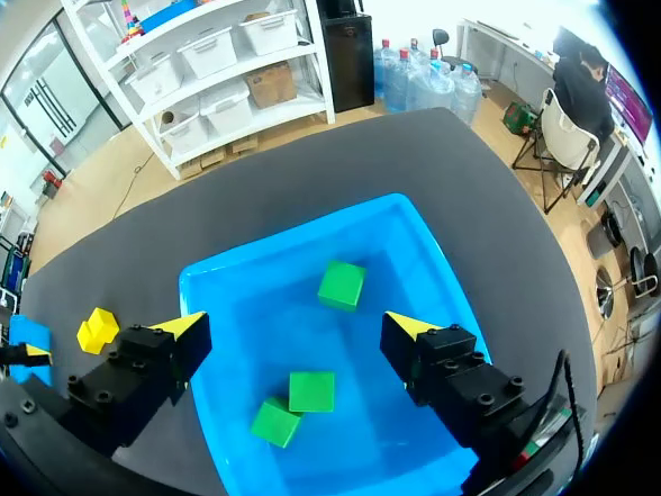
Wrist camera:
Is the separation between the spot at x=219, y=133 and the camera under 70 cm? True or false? false
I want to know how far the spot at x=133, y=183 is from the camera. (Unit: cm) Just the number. 141.8
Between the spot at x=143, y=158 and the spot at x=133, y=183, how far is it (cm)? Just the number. 32.5
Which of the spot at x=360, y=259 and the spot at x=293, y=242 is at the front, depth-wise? spot at x=293, y=242
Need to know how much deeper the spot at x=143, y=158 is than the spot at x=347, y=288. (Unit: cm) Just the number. 138.1
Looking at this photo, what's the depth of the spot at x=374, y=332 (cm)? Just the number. 18.0
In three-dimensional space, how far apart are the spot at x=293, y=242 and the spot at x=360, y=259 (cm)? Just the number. 7.5
